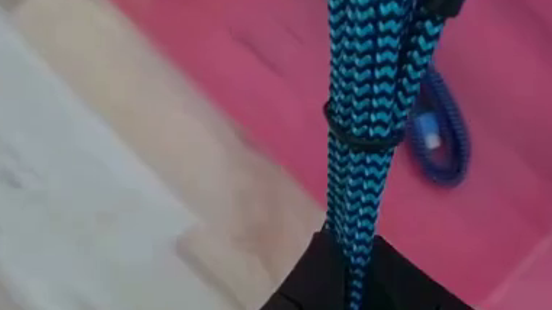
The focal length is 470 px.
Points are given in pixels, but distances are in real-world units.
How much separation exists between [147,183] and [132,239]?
0.096 ft

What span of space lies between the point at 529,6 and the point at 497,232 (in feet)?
0.374

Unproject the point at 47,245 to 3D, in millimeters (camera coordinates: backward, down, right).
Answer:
(-245, 46, -115)

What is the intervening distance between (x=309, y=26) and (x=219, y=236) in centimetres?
11.5

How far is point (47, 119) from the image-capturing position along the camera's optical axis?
0.829 feet

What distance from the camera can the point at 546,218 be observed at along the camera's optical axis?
8.60 inches

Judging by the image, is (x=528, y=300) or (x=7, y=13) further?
(x=7, y=13)

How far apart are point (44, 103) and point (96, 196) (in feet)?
0.184

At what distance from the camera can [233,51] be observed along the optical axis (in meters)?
0.246

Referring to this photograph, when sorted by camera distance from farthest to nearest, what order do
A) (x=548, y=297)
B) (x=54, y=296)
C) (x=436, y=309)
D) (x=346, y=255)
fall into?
(x=54, y=296) > (x=548, y=297) > (x=346, y=255) > (x=436, y=309)

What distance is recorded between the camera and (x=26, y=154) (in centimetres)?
25.2

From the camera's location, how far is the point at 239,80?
0.801 ft

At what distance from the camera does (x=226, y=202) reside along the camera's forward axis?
238mm

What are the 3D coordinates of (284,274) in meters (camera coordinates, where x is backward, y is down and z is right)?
(-0.231, 0.059, 0.005)

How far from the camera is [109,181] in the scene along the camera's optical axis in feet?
0.806

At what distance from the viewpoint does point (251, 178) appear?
238 millimetres

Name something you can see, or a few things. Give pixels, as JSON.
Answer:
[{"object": "blue braided cable", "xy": [370, 70]}]

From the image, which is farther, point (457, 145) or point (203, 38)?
point (203, 38)
